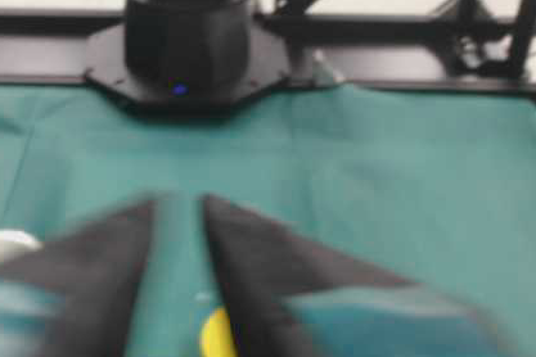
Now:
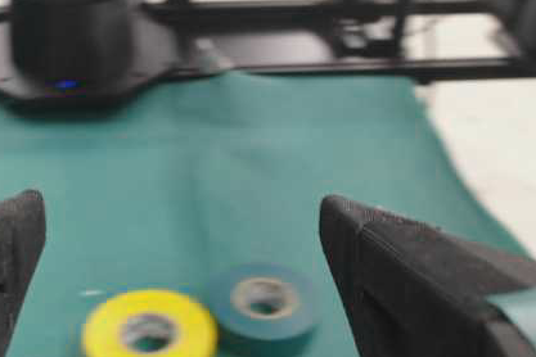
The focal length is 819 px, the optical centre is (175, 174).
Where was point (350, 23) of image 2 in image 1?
[467, 42]
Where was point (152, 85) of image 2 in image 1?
[265, 94]
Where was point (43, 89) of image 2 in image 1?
[156, 93]
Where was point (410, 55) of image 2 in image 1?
[532, 78]
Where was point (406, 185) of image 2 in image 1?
[525, 210]
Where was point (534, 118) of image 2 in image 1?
out of view
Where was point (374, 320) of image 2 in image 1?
on the gripper
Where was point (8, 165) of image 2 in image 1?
[123, 165]
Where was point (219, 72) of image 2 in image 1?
[331, 85]
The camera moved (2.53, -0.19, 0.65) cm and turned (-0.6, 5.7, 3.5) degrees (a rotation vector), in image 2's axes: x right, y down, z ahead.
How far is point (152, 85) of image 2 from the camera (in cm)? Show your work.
Same point in image 1: (265, 94)
Lens distortion: small
With the camera's turn undone = (265, 94) rotated by (0.6, -5.7, -3.5) degrees = (178, 83)
Parallax in x = 178 - 152 = 26 px
Pixels from centre = 178 - 175 = 3 px
Depth = (focal length × move right - pixels from centre × move ahead) / parallax = (819 × 2.53 - 3 × 0.65) / 26 = (2072.07 - 1.95) / 26 = 2070.12 / 26 = 79.6 cm
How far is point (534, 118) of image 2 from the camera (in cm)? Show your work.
Same point in image 1: out of view, so can't triangulate
Depth ≈ 218.0 cm
